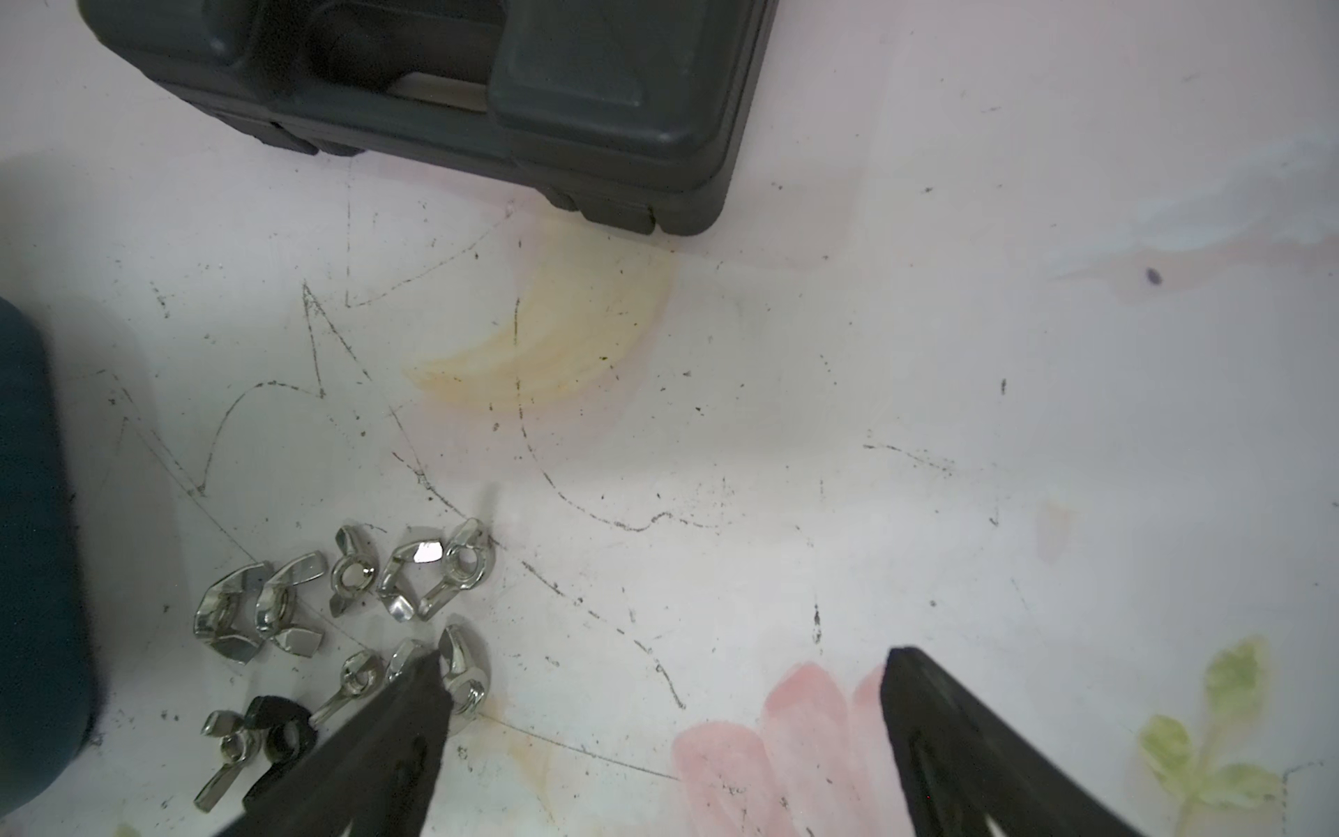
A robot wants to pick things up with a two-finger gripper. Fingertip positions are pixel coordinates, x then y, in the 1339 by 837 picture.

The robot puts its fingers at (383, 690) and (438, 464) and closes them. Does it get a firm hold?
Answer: No

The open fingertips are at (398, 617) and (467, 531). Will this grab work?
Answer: No

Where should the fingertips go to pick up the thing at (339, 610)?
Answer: [[316, 582], [511, 569]]

